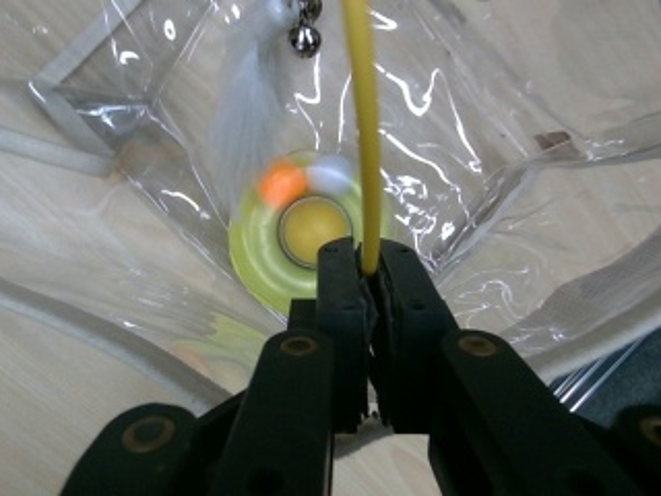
| distance between the spot at pixel (x=141, y=108) and the small metal bell located at (x=306, y=38) | 10.3 cm |
| deeper of the small metal bell located at (x=306, y=38) and the spot at pixel (x=310, y=251) | the small metal bell located at (x=306, y=38) |
| the white feather located at (x=248, y=106) vs the spot at pixel (x=385, y=296) depth delta | 17.4 cm |
